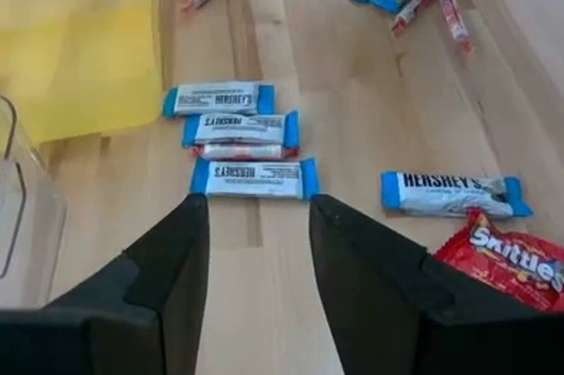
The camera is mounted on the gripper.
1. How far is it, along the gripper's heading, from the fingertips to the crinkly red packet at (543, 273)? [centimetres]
13.6 cm
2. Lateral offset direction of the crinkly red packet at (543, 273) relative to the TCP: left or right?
right
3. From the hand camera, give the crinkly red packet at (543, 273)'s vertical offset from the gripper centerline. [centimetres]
12.0 cm down
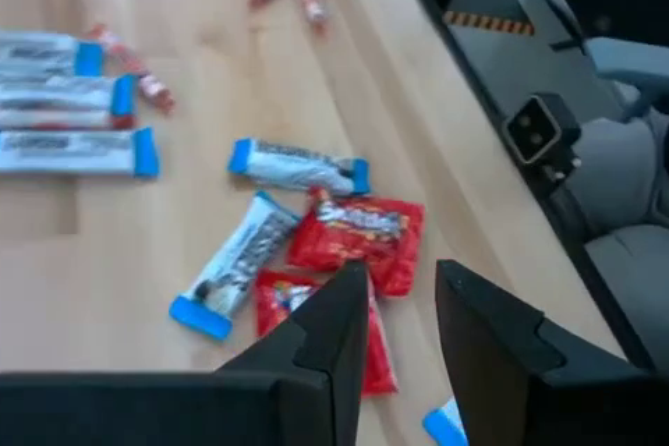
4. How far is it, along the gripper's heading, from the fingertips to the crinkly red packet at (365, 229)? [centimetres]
16.5 cm
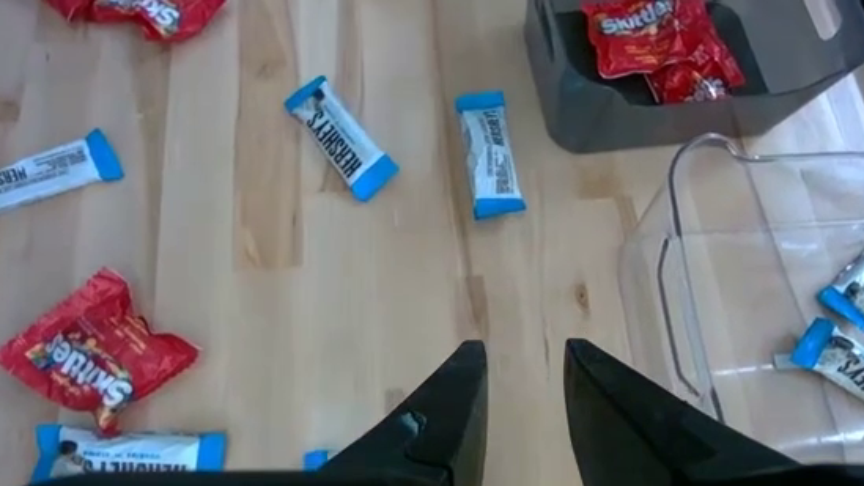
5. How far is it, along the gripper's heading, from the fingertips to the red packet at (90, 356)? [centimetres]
14.7 cm
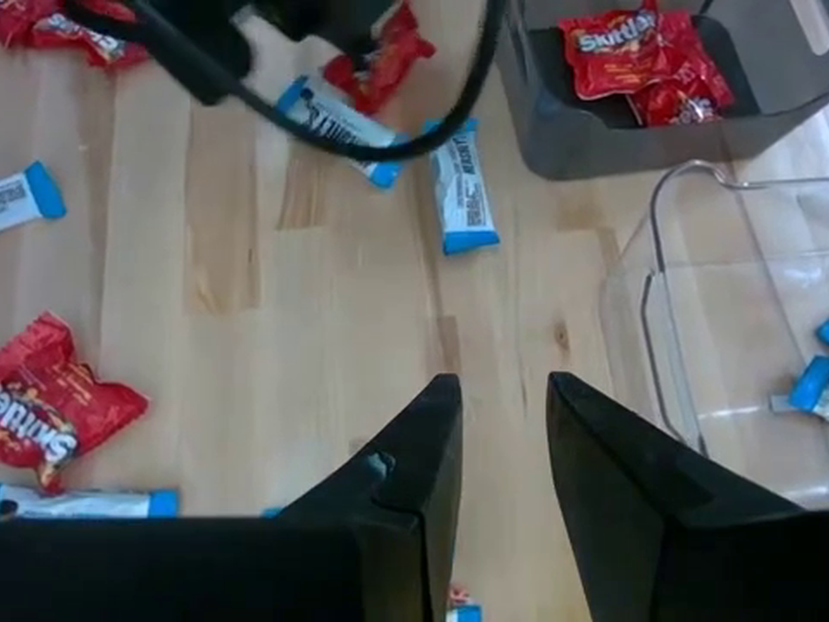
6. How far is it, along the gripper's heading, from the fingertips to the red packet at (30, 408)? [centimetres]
14.8 cm
